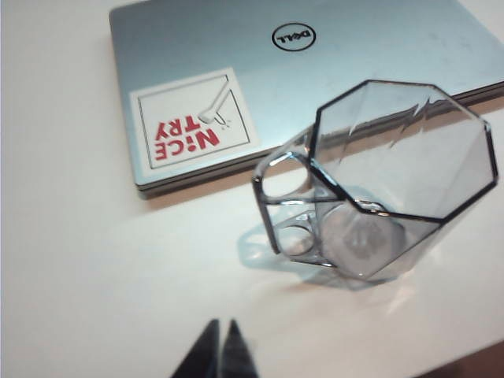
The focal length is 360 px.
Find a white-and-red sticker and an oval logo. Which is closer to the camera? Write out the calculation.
White-and-red sticker: at (193, 118), depth ≈ 28.2 cm
Oval logo: at (293, 35), depth ≈ 32.5 cm
Comparison: 28.2 < 32.5
Answer: white-and-red sticker
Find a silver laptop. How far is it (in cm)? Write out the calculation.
Position in the image: (224, 78)
Opposite edges: (122, 103), (486, 30)
Size in pixels = √((486 - 122)² + (103 - 30)²) = 371 px
Actual size ≈ 32.0 cm
Distance from the camera = focal length × actual size / size in pixels = 360 × 32.0 / 371 = 31.1 cm
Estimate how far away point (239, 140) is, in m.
0.269
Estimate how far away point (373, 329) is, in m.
0.213
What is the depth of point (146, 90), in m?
0.301
